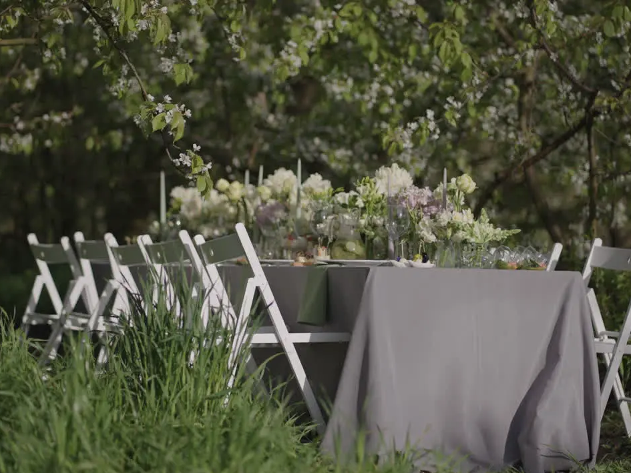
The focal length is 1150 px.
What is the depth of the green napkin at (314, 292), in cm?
478.9
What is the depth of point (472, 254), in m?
4.832
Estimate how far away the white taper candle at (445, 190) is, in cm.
526.2
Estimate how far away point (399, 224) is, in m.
5.129
